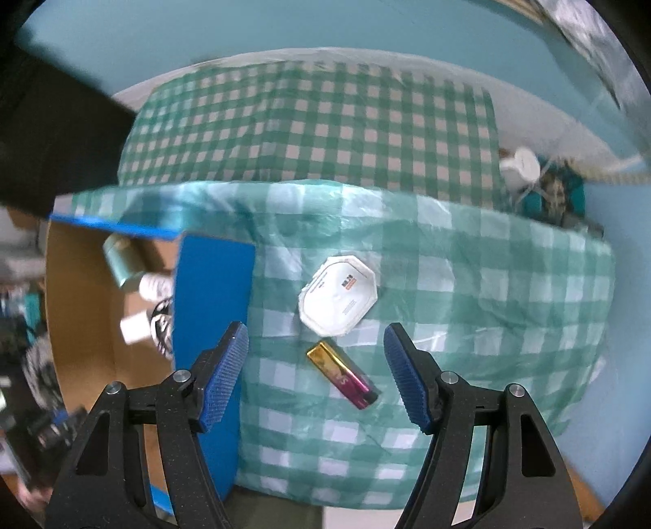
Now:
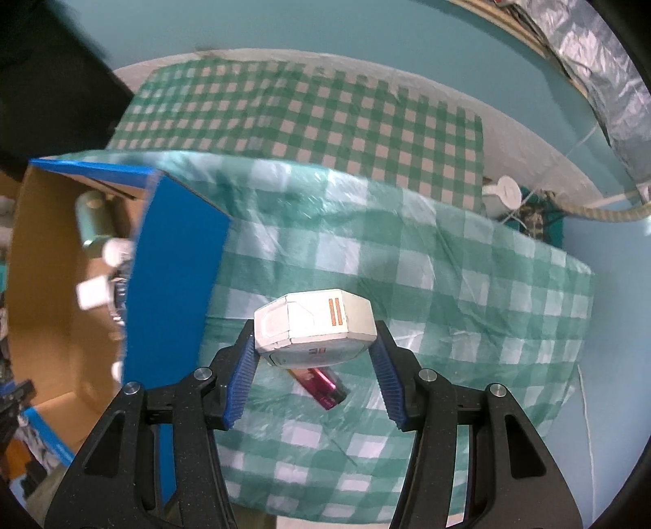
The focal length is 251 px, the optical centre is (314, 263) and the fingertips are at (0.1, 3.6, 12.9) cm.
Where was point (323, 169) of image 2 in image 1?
[337, 186]
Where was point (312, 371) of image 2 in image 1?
[346, 375]
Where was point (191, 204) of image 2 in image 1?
[215, 248]
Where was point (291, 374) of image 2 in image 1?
[328, 380]
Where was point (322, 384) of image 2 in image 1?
[356, 387]
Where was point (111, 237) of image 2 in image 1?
[143, 273]
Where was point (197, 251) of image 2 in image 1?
[229, 285]
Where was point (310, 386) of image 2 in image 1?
[345, 389]
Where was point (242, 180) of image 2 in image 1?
[260, 206]
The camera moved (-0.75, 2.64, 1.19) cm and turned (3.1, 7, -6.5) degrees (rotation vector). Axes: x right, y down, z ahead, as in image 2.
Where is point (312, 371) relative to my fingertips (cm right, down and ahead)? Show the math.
Same point in image 1: (346, 375)
Lens distortion: too large to triangulate
Depth ≈ 19.1 cm
Right of the camera ≈ -0.2 cm
Down from the camera ≈ 8.8 cm
Offset = (right, down, depth) − fingertips = (-0.2, 8.8, 19.1) − (0.1, 3.6, 12.9) = (-0.3, 5.2, 6.2) cm
Is that point where the fingertips would close? no
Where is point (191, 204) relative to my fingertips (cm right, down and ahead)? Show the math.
Same point in image 1: (215, 248)
Lens distortion: too large to triangulate
Depth ≈ 13.6 cm
Right of the camera ≈ -7.5 cm
Down from the camera ≈ -3.6 cm
Offset = (right, down, depth) − fingertips = (-7.5, -3.6, 13.6) − (0.1, 3.6, 12.9) = (-7.6, -7.2, 0.7) cm
Is that point where the fingertips would close? no
